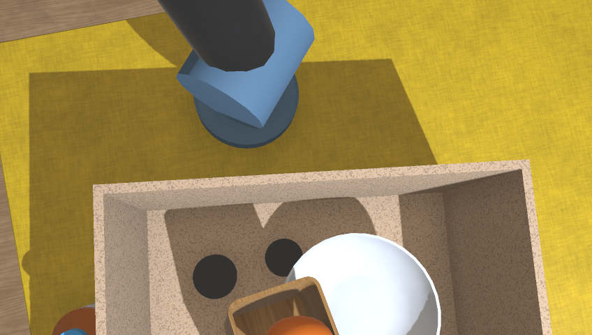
the spot at pixel column 317, row 179 compared to the spot at pixel column 241, row 260, nearer: spot at pixel column 317, row 179
the spot at pixel column 335, row 301 depth estimate (millimetres): 660
line length the spot at pixel column 306, row 105 to the cap at column 283, row 256 (millimetres): 202
